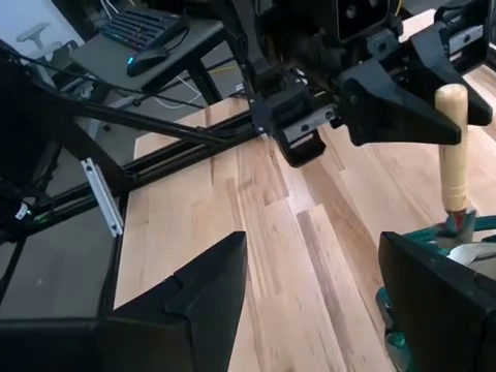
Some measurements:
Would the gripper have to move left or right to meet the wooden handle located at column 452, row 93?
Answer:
Right.
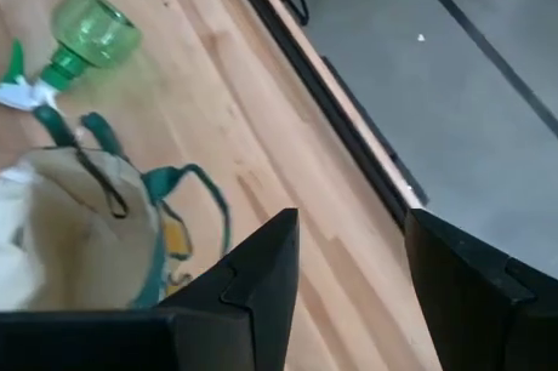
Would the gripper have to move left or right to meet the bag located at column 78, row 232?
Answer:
Left.
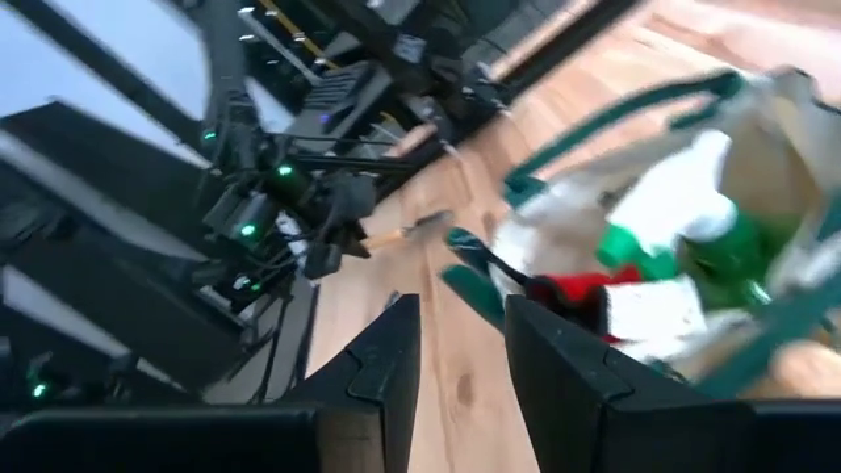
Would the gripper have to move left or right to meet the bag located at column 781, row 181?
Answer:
Right.
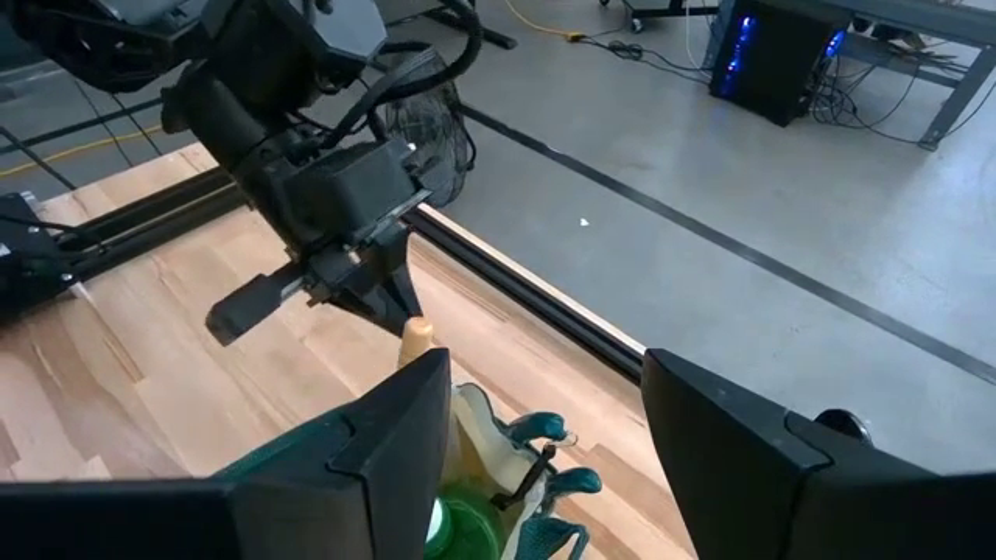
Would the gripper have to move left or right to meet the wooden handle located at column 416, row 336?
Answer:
Left.
